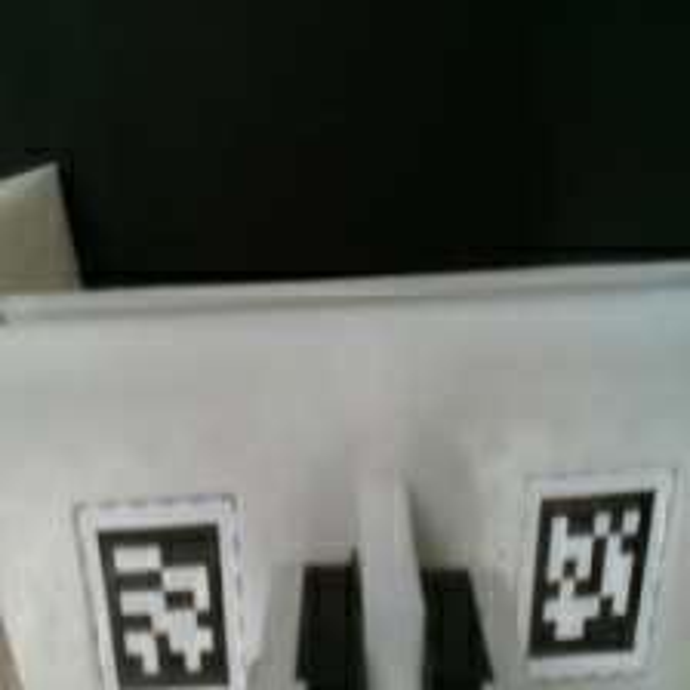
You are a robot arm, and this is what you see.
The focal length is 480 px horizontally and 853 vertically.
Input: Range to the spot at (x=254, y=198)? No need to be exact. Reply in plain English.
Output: 13 cm.
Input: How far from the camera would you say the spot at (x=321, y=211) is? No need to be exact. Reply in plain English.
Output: 13 cm from the camera.
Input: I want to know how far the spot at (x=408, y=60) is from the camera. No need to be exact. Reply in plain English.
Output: Somewhere near 12 cm.
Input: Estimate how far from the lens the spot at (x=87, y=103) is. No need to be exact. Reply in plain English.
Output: 12 cm or so.
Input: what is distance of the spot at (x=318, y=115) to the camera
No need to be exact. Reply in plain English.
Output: I'd say 12 cm.
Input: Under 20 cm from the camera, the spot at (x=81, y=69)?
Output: Yes
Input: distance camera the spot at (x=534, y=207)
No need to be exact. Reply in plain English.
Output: I'd estimate 13 cm.
